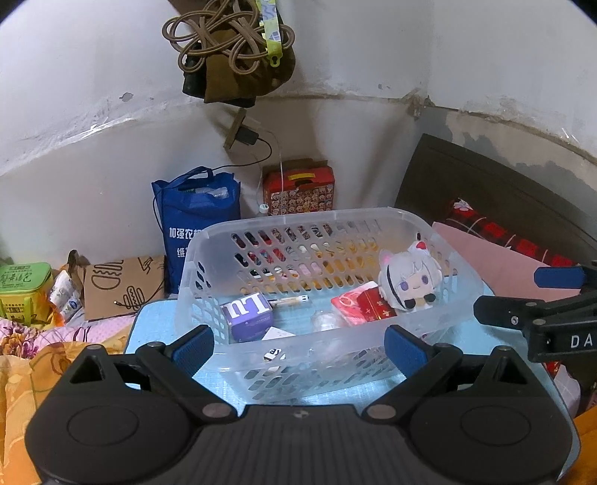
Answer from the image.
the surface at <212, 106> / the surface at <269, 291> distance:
66 cm
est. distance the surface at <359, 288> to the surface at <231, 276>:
17 cm
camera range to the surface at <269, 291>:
38 cm
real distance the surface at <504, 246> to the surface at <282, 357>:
88 cm
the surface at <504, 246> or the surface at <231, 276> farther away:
the surface at <504, 246>
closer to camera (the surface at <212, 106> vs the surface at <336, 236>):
the surface at <336, 236>
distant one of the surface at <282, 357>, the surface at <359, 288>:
the surface at <359, 288>
